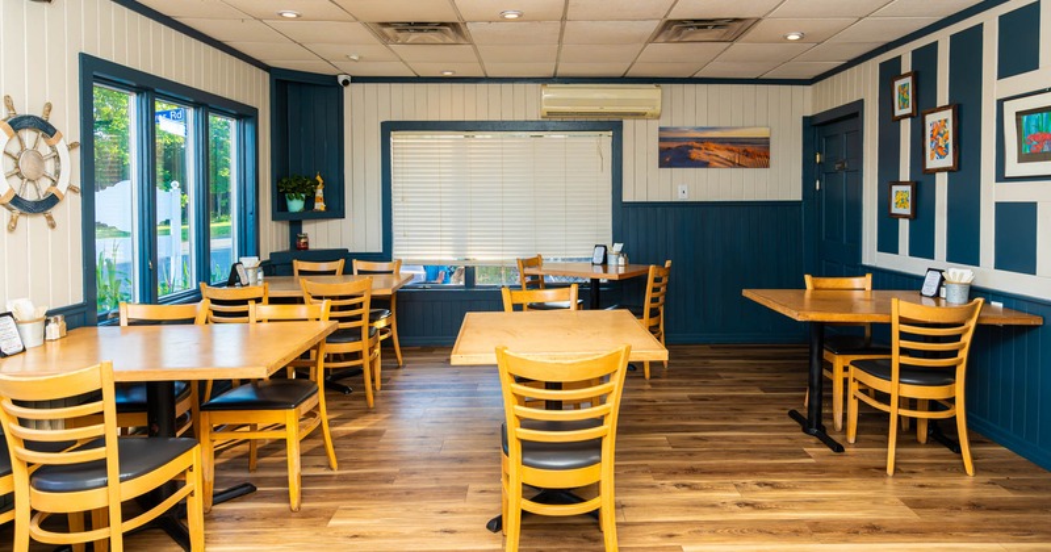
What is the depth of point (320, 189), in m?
7.211
